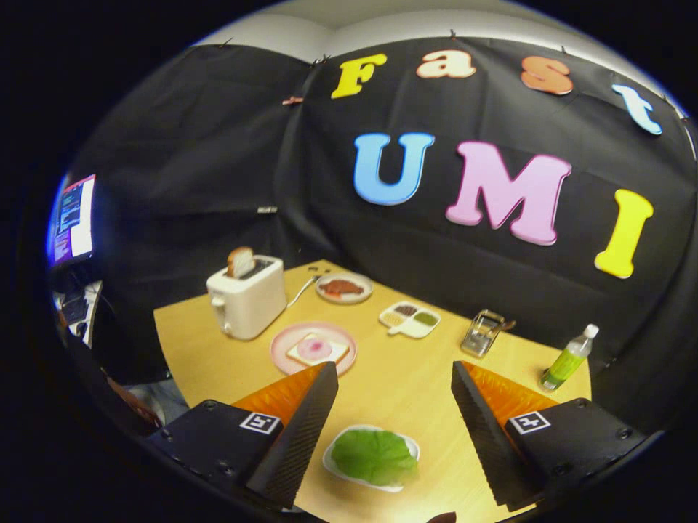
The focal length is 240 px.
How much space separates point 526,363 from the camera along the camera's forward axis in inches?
15.64

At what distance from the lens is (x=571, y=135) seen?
0.340 metres

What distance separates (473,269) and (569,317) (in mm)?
369

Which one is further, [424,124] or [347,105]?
[347,105]

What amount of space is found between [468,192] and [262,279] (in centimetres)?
62.5

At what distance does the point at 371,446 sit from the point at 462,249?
2.119 feet

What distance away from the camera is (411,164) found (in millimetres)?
717

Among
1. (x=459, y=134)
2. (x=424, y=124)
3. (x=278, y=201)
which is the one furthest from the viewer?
(x=278, y=201)

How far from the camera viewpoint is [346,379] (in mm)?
426

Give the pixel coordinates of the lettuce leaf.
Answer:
(373, 455)

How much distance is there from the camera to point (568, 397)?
25.6 centimetres

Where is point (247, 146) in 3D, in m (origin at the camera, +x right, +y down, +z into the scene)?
(-0.537, -0.642, 0.974)

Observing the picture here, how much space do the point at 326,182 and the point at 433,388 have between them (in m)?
0.962

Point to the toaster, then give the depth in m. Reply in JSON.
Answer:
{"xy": [247, 301], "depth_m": 0.491}

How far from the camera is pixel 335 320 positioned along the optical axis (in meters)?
0.648

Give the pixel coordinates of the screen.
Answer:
[72, 218]

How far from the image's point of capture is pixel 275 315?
609 millimetres

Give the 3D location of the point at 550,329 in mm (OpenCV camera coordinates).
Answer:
(607, 242, 509)

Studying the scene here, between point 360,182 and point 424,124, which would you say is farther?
point 360,182

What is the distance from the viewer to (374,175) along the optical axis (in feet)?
2.711

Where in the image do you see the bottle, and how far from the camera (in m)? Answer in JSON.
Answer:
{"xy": [568, 359], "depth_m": 0.271}
